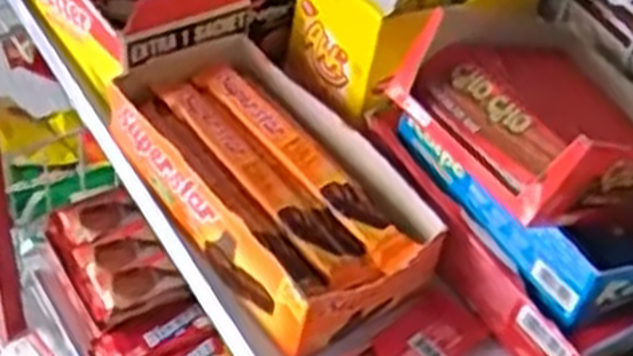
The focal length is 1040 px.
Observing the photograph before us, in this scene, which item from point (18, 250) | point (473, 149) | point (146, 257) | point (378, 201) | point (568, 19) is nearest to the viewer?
point (473, 149)

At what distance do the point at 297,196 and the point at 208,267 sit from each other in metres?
0.070

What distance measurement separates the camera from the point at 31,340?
121.8 cm

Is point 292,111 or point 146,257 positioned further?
point 146,257

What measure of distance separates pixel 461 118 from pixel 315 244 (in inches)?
4.42

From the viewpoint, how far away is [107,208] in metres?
1.072

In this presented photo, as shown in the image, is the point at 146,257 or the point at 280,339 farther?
the point at 146,257

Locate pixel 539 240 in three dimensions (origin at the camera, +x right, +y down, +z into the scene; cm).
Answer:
(12.4, 3.5, 58.4)

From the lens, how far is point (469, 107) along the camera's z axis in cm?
59.7

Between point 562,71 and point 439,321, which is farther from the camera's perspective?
point 562,71

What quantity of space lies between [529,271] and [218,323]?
0.476 m

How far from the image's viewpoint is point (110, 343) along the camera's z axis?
99.0 cm

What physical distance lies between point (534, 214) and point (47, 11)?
1.309 ft

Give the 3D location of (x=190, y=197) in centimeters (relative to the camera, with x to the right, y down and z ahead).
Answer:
(-7.5, 1.2, 61.8)

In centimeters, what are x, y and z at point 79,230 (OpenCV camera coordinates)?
(-24.2, 5.4, 105.2)

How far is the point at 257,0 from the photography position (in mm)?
733

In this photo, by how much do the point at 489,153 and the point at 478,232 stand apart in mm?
62

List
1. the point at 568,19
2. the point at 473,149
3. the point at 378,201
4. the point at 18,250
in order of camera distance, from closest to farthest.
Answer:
the point at 473,149, the point at 378,201, the point at 568,19, the point at 18,250

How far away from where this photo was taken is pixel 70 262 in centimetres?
103.7

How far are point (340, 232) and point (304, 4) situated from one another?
0.575 ft

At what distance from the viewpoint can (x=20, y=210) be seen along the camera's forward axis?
1134 mm

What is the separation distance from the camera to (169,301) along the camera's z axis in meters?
1.024

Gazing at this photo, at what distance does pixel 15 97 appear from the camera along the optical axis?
1.231 metres
